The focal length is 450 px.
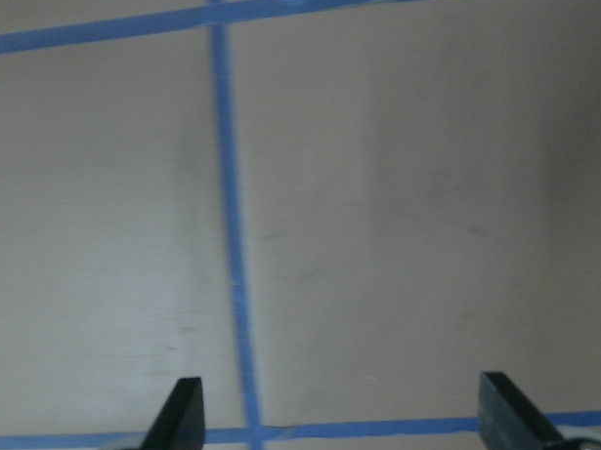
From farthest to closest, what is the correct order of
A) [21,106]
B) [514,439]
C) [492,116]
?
[21,106] > [492,116] > [514,439]

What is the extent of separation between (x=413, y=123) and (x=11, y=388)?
0.951 feet

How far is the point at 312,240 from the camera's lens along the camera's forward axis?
0.25m

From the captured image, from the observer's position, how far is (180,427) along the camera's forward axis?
11.9 centimetres

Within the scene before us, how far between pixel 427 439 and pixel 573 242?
0.460 ft

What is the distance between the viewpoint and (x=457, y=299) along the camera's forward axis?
25.0 centimetres

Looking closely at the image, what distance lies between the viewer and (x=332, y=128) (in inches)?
9.43

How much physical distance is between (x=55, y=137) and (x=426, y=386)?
253mm

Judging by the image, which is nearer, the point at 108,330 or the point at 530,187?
the point at 530,187

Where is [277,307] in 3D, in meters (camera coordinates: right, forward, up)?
(-0.013, 0.260, -0.048)

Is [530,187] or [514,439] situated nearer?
[514,439]

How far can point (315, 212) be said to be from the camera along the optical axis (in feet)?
0.81

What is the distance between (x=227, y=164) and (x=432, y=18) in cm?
13.0

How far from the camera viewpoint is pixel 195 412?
0.449 ft

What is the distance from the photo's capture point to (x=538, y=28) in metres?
0.22

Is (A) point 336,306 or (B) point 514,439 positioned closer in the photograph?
(B) point 514,439

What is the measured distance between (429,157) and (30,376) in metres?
0.27

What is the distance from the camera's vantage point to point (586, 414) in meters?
0.26

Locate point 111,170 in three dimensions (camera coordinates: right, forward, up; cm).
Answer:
(-10.5, 25.4, 3.1)

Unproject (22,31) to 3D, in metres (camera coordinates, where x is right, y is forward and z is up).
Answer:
(-0.150, 0.245, 0.105)

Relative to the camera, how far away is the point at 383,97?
23.4 centimetres

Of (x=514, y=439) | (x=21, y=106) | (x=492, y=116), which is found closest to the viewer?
(x=514, y=439)

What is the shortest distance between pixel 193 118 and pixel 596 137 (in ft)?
0.69
